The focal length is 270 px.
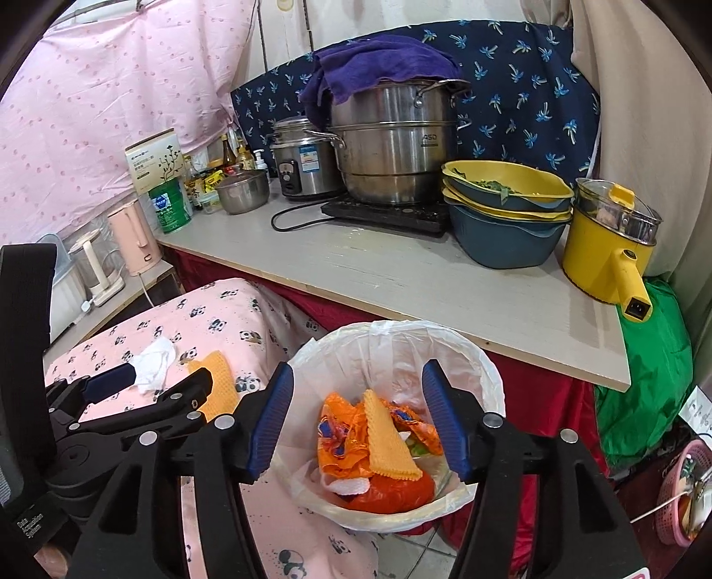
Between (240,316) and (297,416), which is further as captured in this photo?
(240,316)

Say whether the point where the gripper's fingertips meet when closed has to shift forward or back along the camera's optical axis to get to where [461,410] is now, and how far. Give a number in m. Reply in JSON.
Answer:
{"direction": "back", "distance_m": 0.044}

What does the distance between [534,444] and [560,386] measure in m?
0.432

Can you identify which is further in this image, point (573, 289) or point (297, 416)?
point (573, 289)

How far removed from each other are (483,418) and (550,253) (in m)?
0.451

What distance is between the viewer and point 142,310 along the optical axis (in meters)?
0.664

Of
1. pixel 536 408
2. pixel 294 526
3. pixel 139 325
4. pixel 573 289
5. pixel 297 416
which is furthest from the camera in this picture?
pixel 139 325

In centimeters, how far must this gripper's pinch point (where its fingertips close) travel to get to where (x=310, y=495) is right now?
15.5

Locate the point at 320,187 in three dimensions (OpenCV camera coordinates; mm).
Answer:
(-107, -322, 746)

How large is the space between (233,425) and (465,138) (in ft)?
2.930

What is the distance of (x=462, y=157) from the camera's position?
2.436 ft

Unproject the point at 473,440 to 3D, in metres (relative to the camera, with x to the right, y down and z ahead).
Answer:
(0.035, 0.043, 0.071)

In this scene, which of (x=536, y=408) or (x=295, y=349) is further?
(x=295, y=349)

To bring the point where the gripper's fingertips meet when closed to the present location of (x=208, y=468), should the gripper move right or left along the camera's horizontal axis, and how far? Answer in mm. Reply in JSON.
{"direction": "left", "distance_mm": 41}

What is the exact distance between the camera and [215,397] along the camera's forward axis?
0.957ft

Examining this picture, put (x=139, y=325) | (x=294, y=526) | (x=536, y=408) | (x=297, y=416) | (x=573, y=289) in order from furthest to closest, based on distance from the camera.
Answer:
(x=139, y=325) → (x=536, y=408) → (x=573, y=289) → (x=297, y=416) → (x=294, y=526)

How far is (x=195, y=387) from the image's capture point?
0.134m

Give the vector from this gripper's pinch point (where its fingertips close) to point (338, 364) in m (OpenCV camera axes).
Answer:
(-0.027, 0.053, 0.245)

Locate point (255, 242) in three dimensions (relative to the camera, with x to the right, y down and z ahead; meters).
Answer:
(-0.236, -0.130, 0.597)

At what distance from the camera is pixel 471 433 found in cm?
7.3

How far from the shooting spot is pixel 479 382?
27.7cm

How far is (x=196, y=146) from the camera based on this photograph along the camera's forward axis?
97.4 centimetres

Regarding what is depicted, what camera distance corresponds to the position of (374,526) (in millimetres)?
169

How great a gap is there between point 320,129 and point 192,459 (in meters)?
0.627

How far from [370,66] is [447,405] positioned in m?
0.490

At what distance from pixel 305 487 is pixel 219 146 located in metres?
1.423

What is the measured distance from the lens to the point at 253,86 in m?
0.869
